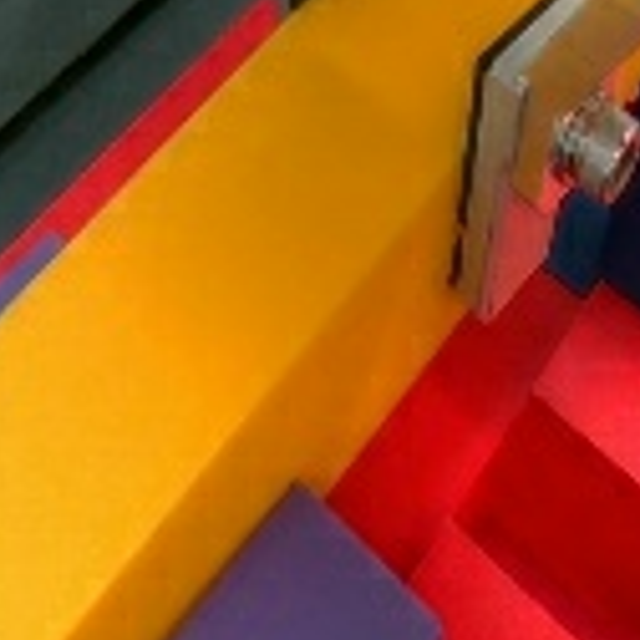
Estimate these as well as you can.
Give the depth of the spot at pixel (627, 535) relative to the camera.
=> 7.8 inches
What's the depth to the spot at pixel (286, 429)?
=> 4.4 inches
Work out how far the spot at pixel (337, 149) is from the camera's viewpoint.
=> 4.7 inches
How far away from the viewer does the spot at pixel (149, 581) sit?
=> 3.9 inches
Which is closer to the camera if you compare the spot at pixel (58, 190) and the spot at pixel (322, 195)?
=> The spot at pixel (322, 195)
Determine whether the spot at pixel (327, 261) is positioned at a distance of less than 9.1 inches from the camera.
=> Yes
In three-dimensional space, how far apart are the spot at pixel (286, 429) and the spot at pixel (327, 261)?
=> 0.7 inches
Q: distance between the spot at pixel (149, 581) and the spot at pixel (627, 535)?
=> 5.5 inches
